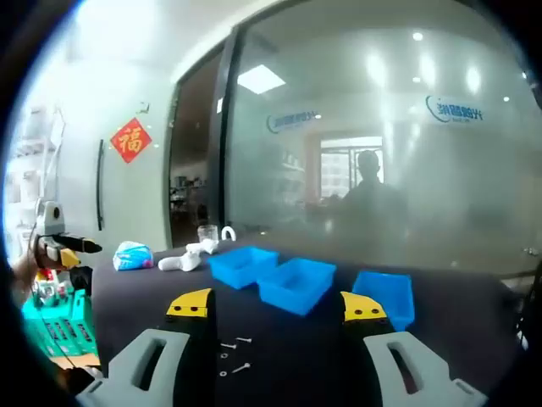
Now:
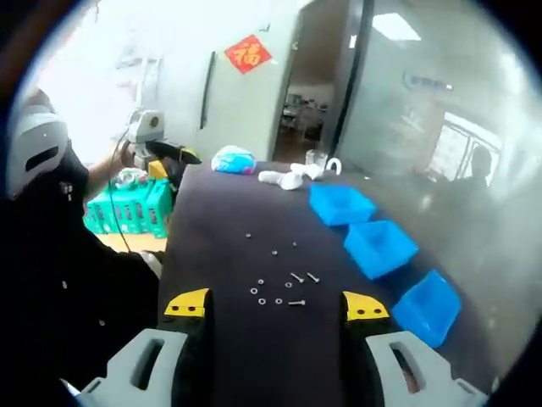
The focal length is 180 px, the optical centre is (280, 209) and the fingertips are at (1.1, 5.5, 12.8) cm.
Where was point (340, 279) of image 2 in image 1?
[273, 329]
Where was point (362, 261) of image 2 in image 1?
[286, 304]
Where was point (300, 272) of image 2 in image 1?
[229, 340]
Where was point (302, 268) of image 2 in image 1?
[229, 337]
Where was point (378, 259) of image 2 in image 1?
[301, 294]
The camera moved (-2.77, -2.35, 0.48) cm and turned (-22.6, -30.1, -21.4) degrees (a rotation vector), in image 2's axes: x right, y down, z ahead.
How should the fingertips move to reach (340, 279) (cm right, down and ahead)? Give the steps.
Same point in image 1: (273, 329)
Lens distortion: too large to triangulate
Depth ~ 29.5 cm
Right of the camera ~ 10.8 cm
Down from the camera ~ 12.6 cm
Offset = (right, down, depth) - fingertips = (10.8, 12.6, 29.5) - (1.1, 5.5, 12.8) = (9.7, 7.1, 16.7) cm
If I closed now, would that point be between the fingertips? no
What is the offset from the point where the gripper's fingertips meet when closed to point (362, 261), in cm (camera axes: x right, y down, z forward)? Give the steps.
Same point in image 1: (286, 304)
Lens distortion: too large to triangulate
Depth ~ 32.0 cm
Right of the camera ~ 16.4 cm
Down from the camera ~ 10.4 cm
Offset = (right, down, depth) - fingertips = (16.4, 10.4, 32.0) - (1.1, 5.5, 12.8) = (15.3, 4.9, 19.2) cm
If I closed now, would that point be between the fingertips? no
